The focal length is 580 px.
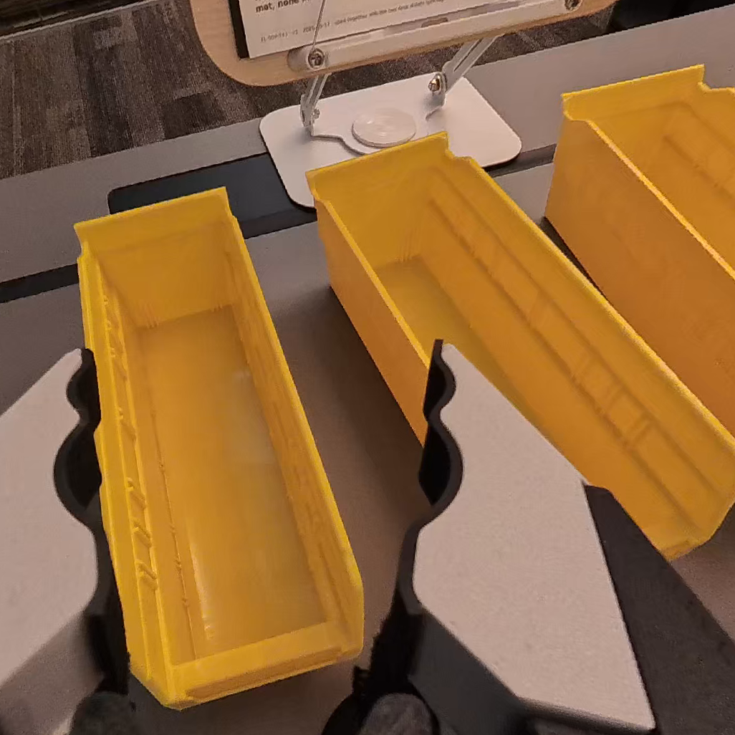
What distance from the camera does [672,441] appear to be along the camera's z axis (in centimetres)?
31.5

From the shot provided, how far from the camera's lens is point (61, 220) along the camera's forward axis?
51.8 cm

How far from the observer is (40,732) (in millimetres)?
60

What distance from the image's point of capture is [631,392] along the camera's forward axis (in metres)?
0.332

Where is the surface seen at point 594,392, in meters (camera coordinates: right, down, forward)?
(0.122, 0.016, 0.356)

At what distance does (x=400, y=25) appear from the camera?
43.3 cm

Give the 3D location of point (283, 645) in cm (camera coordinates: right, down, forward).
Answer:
(-4.2, 13.3, 26.4)

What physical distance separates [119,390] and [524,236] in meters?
0.262

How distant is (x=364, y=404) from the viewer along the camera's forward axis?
0.411 meters

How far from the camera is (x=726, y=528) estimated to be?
37.4 cm

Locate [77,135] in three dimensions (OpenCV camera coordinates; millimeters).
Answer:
(-996, -777, 1844)

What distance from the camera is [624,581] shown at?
0.261 ft

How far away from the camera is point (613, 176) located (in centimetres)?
42.7
